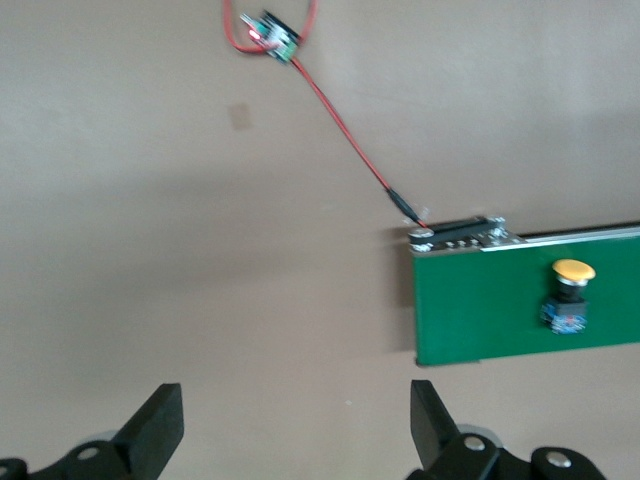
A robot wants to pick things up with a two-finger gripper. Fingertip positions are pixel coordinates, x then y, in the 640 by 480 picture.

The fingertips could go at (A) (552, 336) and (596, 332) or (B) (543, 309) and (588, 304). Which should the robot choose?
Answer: B

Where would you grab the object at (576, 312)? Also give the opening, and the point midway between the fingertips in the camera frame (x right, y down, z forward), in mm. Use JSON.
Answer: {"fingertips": [[540, 302], [590, 296]], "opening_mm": 60, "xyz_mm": [292, 66, 463]}

